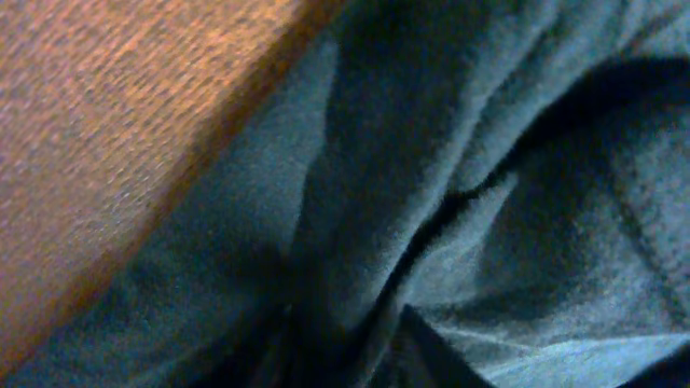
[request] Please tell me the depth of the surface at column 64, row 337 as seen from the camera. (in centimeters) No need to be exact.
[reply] 9 cm.
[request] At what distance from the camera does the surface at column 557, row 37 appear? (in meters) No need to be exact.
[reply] 0.06 m.
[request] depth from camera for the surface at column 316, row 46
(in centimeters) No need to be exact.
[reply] 6 cm.
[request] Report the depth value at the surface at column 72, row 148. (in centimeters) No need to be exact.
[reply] 7 cm.
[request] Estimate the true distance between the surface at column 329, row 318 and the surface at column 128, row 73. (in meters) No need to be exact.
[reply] 0.06 m.
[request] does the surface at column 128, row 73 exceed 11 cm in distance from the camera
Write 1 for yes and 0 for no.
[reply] 0
